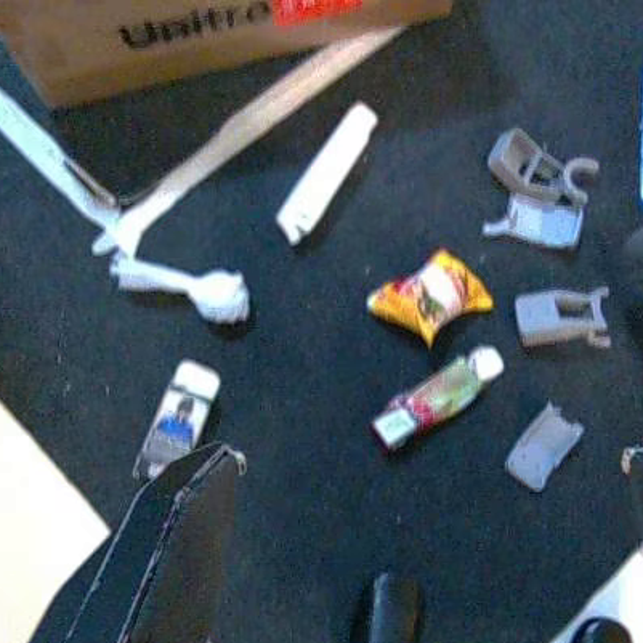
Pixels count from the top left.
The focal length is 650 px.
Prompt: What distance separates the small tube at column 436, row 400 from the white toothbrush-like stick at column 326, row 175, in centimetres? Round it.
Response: around 27 centimeters

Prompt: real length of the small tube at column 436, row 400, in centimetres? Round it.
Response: around 16 centimeters

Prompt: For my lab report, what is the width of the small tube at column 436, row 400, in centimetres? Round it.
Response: around 5 centimeters

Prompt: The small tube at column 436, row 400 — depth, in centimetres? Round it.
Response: around 68 centimeters

